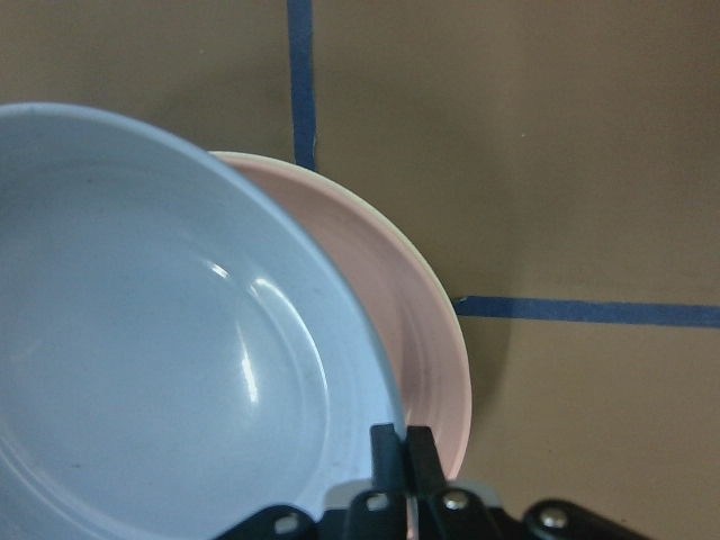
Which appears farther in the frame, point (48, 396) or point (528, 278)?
point (528, 278)

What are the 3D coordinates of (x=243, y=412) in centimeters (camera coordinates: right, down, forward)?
(-4.2, 5.0, 18.4)

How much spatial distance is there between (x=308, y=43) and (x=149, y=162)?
0.292 feet

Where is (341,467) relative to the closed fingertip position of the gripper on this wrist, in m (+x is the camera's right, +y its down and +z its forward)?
(-0.019, 0.010, 0.018)

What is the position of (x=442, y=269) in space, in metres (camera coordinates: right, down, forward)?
(0.035, 0.000, 0.229)

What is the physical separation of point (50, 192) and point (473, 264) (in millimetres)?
161

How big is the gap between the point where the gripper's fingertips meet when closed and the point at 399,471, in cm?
3.1

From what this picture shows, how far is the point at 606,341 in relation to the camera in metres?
0.227

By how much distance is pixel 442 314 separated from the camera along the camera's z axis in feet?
0.671

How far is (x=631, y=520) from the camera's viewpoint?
25.2 cm

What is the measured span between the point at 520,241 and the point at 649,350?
7.4 centimetres

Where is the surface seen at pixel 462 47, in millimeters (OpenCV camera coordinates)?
(39, -85, 201)

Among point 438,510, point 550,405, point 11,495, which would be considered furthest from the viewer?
point 550,405

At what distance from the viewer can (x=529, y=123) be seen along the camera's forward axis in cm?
20.5

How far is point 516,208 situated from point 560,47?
6.2 centimetres

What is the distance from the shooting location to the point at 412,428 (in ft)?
0.506

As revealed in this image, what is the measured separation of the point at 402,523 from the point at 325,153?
155 mm

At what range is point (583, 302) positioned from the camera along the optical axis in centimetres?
22.3

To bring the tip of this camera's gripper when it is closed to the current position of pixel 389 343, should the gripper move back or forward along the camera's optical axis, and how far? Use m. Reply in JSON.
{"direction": "forward", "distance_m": 0.071}

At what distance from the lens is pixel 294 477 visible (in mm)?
187

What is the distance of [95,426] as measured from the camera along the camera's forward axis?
0.192 meters

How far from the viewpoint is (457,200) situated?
0.219 metres

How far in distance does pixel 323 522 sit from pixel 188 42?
19.3cm

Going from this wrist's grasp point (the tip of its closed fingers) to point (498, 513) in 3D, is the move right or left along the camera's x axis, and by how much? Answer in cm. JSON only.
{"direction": "right", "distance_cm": 1.8}

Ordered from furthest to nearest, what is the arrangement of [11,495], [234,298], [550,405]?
1. [550,405]
2. [11,495]
3. [234,298]

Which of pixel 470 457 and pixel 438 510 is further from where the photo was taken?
pixel 470 457
